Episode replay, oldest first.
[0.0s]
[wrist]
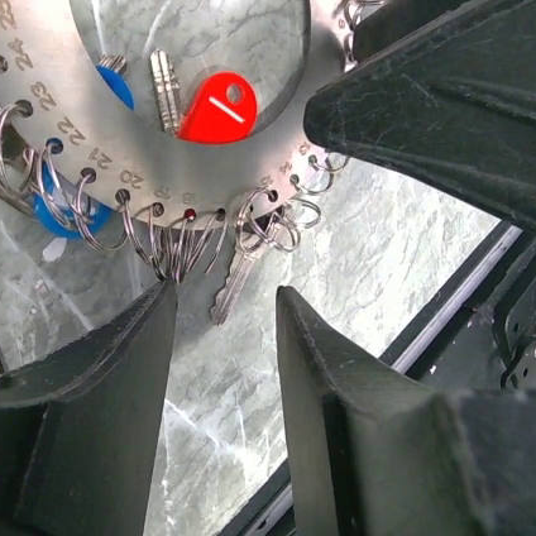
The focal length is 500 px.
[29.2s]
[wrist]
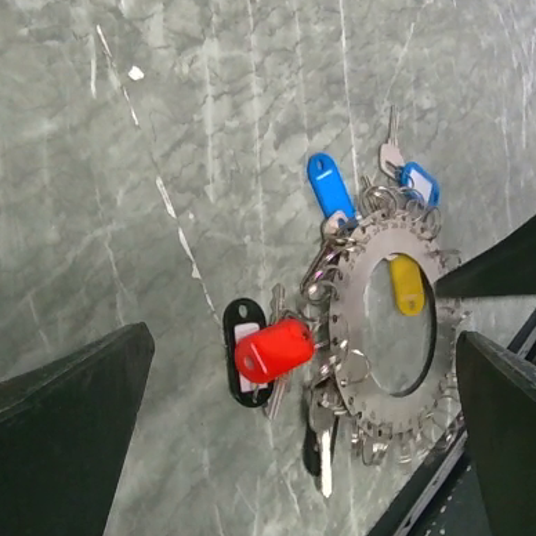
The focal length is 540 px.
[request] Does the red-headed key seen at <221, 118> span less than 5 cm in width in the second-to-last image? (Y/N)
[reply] Y.
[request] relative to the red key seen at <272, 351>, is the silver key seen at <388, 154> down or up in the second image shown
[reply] Up.
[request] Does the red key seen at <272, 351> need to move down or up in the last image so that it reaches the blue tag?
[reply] Up.
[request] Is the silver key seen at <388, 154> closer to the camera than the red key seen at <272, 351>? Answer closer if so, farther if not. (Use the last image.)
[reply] Farther.
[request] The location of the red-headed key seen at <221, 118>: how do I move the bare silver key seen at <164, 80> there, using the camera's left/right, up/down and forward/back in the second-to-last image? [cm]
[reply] 1.7 cm right, 1.1 cm down, 0.6 cm forward.
